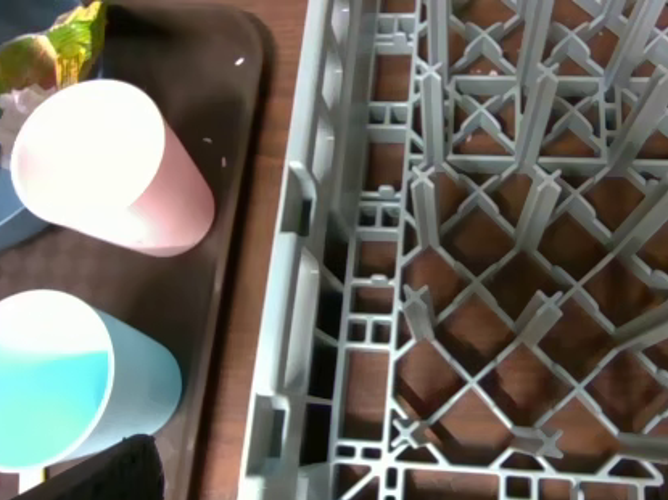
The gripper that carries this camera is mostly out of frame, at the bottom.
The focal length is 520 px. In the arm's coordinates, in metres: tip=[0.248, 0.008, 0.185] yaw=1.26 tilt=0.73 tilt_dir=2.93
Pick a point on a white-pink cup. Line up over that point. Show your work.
White-pink cup: pixel (108, 177)
Where the gripper would land: (439, 458)
Gap right in the image ≈ -0.167 m
Gap up in the image ≈ 0.137 m
Image right, in the arm's axes = (cos(yaw), sin(yaw)) = (cos(1.26), sin(1.26)) = (0.306, 0.952)
Image up, in the arm's axes = (-sin(yaw), cos(yaw)) = (-0.952, 0.306)
Move = gap right × image right + gap up × image up = -0.167 × (0.306, 0.952) + 0.137 × (-0.952, 0.306) = (-0.182, -0.117) m
Target = tip + move = (0.248, 0.008) + (-0.182, -0.117) = (0.066, -0.109) m
Length of the move = √((-0.182)² + (-0.117)²) = 0.216 m
Lined up before the move (within 0.02 m)? 0.216 ≥ 0.02, so no
